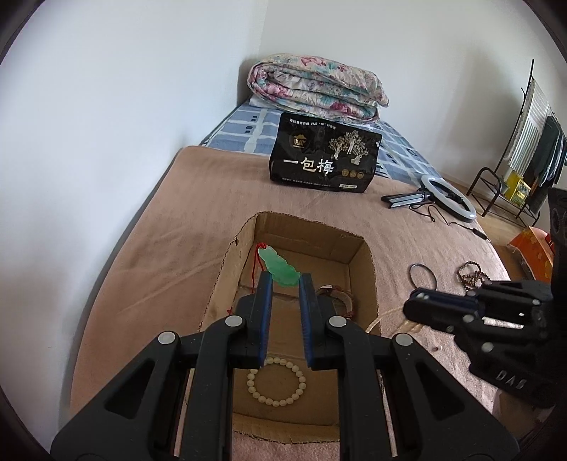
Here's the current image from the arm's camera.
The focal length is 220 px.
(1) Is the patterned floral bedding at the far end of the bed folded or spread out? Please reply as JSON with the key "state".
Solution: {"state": "folded"}
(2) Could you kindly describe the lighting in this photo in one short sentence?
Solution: The room is brightly and fairly evenly lit.
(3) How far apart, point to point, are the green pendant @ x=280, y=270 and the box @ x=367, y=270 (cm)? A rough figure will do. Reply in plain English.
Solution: The segment joining the green pendant @ x=280, y=270 and the box @ x=367, y=270 has a length of 18 cm.
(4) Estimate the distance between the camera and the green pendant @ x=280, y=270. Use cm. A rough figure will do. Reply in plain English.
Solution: The distance between the lens and the green pendant @ x=280, y=270 is 13 cm.
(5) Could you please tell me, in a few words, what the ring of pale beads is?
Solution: A beaded bracelet
